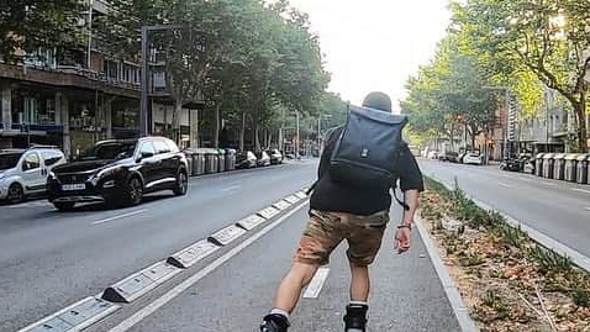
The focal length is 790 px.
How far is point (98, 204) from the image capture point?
23022 mm

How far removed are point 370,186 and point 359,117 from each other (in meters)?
0.50

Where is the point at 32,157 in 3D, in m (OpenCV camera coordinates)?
(-8.48, -0.23, 26.24)

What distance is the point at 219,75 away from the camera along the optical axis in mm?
48173

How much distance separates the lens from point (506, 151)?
75.0m

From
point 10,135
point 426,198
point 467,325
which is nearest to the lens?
point 467,325

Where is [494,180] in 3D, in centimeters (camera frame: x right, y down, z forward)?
(984, 75, 3848)

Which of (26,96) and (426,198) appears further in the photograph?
(26,96)

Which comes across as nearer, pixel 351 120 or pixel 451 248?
pixel 351 120

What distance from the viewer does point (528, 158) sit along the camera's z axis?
62296 mm

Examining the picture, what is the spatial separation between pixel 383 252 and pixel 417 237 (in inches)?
85.2

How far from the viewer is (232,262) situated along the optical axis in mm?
10608

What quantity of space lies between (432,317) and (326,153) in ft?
7.89

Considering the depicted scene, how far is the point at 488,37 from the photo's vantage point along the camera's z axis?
1512 inches

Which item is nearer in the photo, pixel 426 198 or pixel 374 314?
pixel 374 314

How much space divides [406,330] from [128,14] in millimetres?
39637

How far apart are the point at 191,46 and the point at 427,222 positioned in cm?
3071

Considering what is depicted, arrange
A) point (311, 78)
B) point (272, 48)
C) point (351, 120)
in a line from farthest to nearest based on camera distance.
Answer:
1. point (311, 78)
2. point (272, 48)
3. point (351, 120)

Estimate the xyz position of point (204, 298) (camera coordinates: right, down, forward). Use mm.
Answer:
(-926, 1362, 8070)

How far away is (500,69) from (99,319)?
120 ft

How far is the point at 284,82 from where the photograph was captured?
5546 centimetres

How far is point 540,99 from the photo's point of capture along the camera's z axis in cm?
5355

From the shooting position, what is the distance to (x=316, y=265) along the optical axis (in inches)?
211
